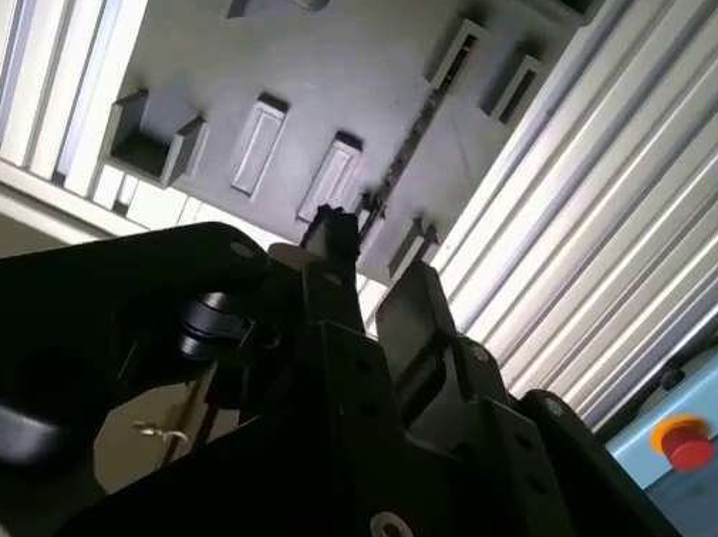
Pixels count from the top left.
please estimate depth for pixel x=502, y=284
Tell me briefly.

Estimated at 37.4 cm.

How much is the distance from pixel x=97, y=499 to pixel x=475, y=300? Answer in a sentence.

I get 33.4 cm.

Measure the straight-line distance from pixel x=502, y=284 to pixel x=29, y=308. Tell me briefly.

Best guess: 33.2 cm.

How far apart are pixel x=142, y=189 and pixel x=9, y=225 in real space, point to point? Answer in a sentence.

I get 9.7 cm.

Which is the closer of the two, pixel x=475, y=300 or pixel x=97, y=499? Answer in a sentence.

Pixel x=97, y=499 is nearer.

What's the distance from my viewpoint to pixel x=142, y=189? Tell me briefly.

Close to 34.6 cm.

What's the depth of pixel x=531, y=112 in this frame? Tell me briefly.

32.4 cm.

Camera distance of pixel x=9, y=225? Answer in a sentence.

That's 36.0 cm.

